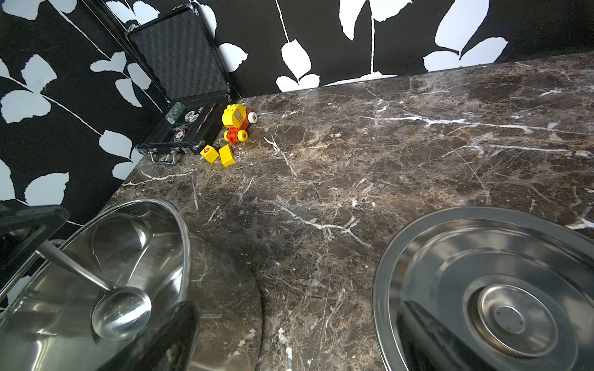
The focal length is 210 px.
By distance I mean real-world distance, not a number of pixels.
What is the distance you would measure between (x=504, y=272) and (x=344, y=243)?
0.591 ft

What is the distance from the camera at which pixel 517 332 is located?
0.200m

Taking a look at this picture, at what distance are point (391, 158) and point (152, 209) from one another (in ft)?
1.213

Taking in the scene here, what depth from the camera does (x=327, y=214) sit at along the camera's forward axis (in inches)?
13.82

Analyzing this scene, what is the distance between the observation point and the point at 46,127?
510 mm

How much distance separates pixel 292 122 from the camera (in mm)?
517

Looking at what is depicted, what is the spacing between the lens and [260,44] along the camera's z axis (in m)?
0.535

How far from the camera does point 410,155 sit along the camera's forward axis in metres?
0.363

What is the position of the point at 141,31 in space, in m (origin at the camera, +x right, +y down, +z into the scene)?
(-0.429, -0.395, 0.577)

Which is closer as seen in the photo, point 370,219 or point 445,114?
point 370,219

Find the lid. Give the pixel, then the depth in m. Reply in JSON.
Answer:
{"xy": [476, 257], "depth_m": 0.252}

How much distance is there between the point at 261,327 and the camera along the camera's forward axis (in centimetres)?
26.8

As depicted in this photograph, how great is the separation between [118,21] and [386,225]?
84.9 cm

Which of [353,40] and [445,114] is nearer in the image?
[445,114]

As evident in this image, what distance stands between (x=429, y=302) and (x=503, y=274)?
84 millimetres

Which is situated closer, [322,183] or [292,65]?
[322,183]

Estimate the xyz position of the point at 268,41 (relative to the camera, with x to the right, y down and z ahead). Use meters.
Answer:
(-0.072, -0.333, 0.524)

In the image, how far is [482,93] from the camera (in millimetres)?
389
